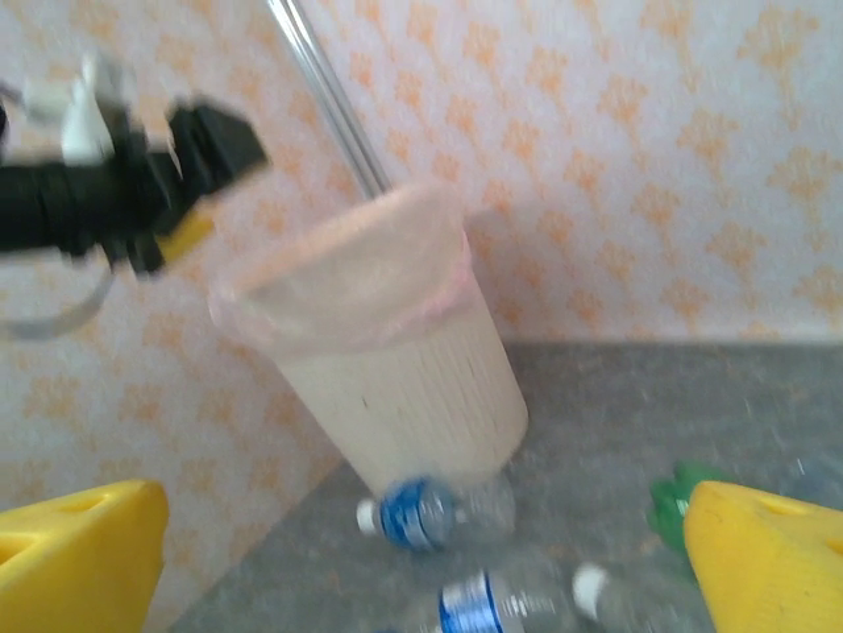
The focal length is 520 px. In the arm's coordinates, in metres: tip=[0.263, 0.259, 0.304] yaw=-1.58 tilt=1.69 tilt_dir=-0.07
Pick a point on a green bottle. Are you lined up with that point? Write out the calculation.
Green bottle: pixel (672, 493)
Where the gripper would land if lowered vertically: below the picture
Gap right in the picture ≈ 0.079 m
Gap up in the picture ≈ 0.224 m
Picture right, in the arm's axes = (cos(yaw), sin(yaw)) = (cos(-1.58), sin(-1.58)) = (-0.009, -1.000)
Picture up, in the arm's axes = (-sin(yaw), cos(yaw)) = (1.000, -0.009)
Move = gap right × picture right + gap up × picture up = 0.079 × (-0.009, -1.000) + 0.224 × (1.000, -0.009) = (0.223, -0.081) m
New position = tip + move = (0.263, 0.259) + (0.223, -0.081) = (0.486, 0.178) m
Length of the move = √(0.223² + (-0.081)²) = 0.237 m
Lined up (within 0.02 m)? 0.237 ≥ 0.02, so no
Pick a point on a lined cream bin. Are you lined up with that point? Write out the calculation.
Lined cream bin: pixel (366, 310)
Where the gripper would land if lowered vertically: below the picture
Gap right in the picture ≈ -0.082 m
Gap up in the picture ≈ 0.352 m
Picture right, in the arm's axes = (cos(yaw), sin(yaw)) = (cos(-1.58), sin(-1.58)) = (-0.009, -1.000)
Picture up, in the arm's axes = (-sin(yaw), cos(yaw)) = (1.000, -0.009)
Move = gap right × picture right + gap up × picture up = -0.082 × (-0.009, -1.000) + 0.352 × (1.000, -0.009) = (0.353, 0.079) m
New position = tip + move = (0.263, 0.259) + (0.353, 0.079) = (0.616, 0.338) m
Length of the move = √(0.353² + 0.079²) = 0.362 m
Lined up (within 0.02 m)? 0.362 ≥ 0.02, so no
